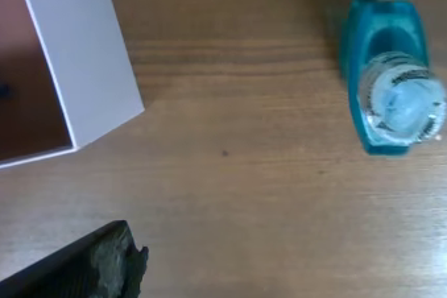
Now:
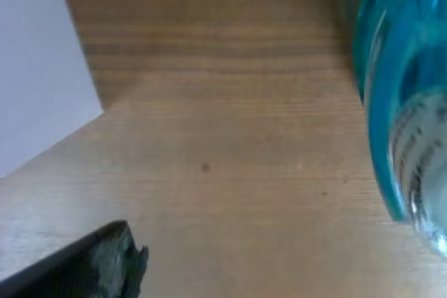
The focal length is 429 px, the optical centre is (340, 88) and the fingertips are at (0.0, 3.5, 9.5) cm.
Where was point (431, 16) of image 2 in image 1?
[381, 10]
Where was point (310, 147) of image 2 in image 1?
[309, 133]
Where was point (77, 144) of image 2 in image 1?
[122, 137]
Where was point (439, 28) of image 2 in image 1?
[387, 17]
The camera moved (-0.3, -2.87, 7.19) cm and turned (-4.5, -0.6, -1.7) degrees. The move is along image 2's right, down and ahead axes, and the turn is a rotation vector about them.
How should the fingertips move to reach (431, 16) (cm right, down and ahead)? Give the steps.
Same point in image 1: (381, 10)
Lens distortion: small
Without the rotation = (381, 10) rotated by (4.5, 0.6, 1.7) degrees = (389, -24)
Shift in x = 389 - 431 = -42 px
Pixels from centre = 389 - 340 = 49 px
Depth = (focal length * move right - pixels from centre * move ahead) / shift = (429 * (-0.3) - 49 * 7.19) / (-42) = (-128.7 - 352.31) / (-42) = -481.01 / (-42) = 11.5 cm
Right of the camera = (x - centre x) * depth / focal length = (431 - 340) * 11.5 / 429 = 2.4 cm
Down from the camera = (y - centre y) * depth / focal length = (16 - 88) * 11.5 / 429 = -1.9 cm
From the fingertips = (right, down, depth) - fingertips = (2.4, -1.9, 11.5) - (0.0, 3.5, 9.5) = (2.4, -5.4, 2.0) cm
If I closed now, would that point be between the fingertips? no
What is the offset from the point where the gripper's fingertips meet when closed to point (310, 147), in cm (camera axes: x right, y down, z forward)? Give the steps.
Same point in image 1: (309, 133)
Lens distortion: small
Without the rotation = (309, 133) rotated by (4.5, 0.6, 1.7) degrees = (313, 98)
Shift in y = 98 - 147 = -49 px
Pixels from centre = 98 - 88 = 10 px
Depth = (focal length * move down - pixels from centre * move ahead) / shift = (429 * (-2.87) - 10 * 7.19) / (-49) = (-1231.23 - 71.9) / (-49) = -1303.13 / (-49) = 26.6 cm
Right of the camera = (x - centre x) * depth / focal length = (310 - 340) * 26.6 / 429 = -1.9 cm
Down from the camera = (y - centre y) * depth / focal length = (147 - 88) * 26.6 / 429 = 3.7 cm
From the fingertips = (right, down, depth) - fingertips = (-1.9, 3.7, 26.6) - (0.0, 3.5, 9.5) = (-1.9, 0.2, 17.1) cm
If I closed now, would that point be between the fingertips? no
